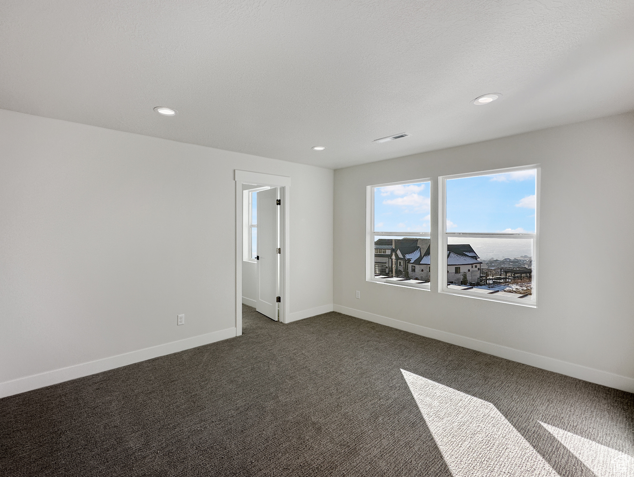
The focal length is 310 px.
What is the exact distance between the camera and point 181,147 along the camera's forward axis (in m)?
3.54

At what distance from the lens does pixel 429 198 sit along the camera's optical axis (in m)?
4.12

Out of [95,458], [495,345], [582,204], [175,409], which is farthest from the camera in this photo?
[495,345]

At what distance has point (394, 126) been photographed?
3041mm

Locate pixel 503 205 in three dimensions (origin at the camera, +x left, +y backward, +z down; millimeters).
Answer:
(-2090, -3455, -371)

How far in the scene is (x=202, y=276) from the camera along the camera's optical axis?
3.76m

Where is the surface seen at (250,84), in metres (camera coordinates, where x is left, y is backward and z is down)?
(0.47, -2.15, -1.08)

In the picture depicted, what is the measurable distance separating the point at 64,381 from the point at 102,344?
396 mm

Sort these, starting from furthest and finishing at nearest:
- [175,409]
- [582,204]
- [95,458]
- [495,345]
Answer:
[495,345], [582,204], [175,409], [95,458]

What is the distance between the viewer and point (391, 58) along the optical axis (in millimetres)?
1832

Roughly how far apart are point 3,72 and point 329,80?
210cm

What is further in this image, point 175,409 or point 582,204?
point 582,204

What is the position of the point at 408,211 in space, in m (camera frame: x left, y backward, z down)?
(-1.30, -4.39, -0.39)

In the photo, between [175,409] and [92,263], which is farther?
[92,263]

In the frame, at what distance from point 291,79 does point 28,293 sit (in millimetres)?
2890

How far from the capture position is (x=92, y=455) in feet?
6.31

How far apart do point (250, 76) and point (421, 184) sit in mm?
2891

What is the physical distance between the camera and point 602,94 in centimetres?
229

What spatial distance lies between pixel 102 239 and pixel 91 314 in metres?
0.73

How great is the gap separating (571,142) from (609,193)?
1.87ft

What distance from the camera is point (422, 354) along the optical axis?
347cm

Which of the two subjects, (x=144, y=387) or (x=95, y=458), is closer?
(x=95, y=458)

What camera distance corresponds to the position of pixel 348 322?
4652mm
